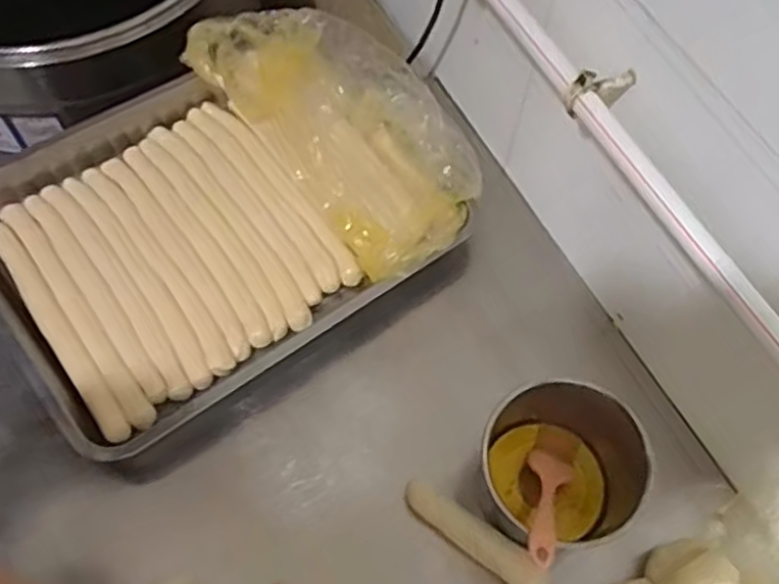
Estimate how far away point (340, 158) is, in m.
0.668
